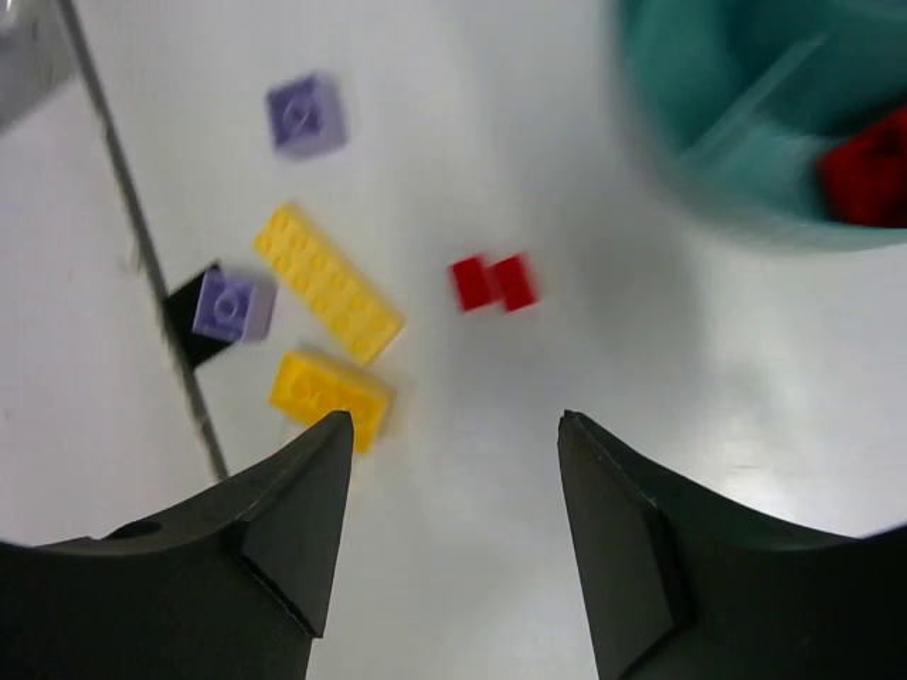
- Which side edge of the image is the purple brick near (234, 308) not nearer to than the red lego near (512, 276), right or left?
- right
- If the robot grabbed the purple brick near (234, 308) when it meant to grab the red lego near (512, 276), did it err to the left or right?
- left
